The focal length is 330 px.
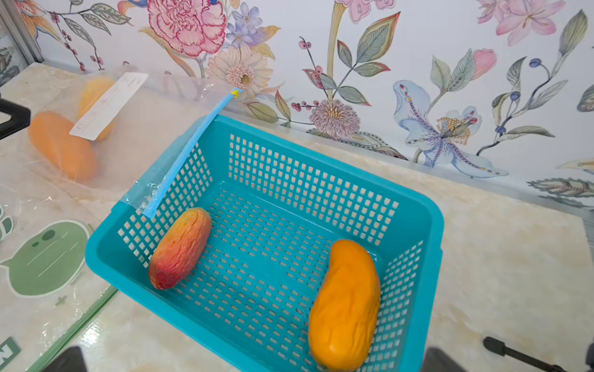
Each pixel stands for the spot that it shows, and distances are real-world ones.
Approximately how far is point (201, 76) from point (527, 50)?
507mm

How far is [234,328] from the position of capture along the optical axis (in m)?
0.408

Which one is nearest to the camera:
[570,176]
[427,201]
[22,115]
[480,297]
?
[22,115]

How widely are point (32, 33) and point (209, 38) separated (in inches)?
17.90

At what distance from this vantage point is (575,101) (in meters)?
0.490

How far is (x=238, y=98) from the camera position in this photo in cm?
63.3

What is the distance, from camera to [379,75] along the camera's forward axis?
531mm

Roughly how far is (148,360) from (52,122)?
378mm

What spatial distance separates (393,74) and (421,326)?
0.342 metres

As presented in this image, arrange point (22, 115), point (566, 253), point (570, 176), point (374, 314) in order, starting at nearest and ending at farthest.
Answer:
point (22, 115)
point (374, 314)
point (566, 253)
point (570, 176)

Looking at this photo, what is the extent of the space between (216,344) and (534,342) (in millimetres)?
392

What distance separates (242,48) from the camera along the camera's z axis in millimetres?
557

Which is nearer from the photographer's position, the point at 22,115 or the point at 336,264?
the point at 22,115

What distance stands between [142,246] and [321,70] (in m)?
0.374

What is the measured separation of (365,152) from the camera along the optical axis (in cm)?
63.5

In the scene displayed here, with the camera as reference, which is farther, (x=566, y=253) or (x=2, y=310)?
(x=566, y=253)

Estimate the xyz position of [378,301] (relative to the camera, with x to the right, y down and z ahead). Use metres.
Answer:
(0.090, 0.123, 0.396)

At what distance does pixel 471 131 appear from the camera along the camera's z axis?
0.559 meters

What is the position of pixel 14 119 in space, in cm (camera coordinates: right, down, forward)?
(-23.2, -5.0, 24.3)

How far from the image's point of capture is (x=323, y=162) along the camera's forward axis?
0.450 meters

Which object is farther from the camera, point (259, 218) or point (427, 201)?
point (259, 218)

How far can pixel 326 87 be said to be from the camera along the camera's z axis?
0.569 metres

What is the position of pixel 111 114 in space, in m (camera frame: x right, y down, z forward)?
(-0.281, -0.101, 0.467)
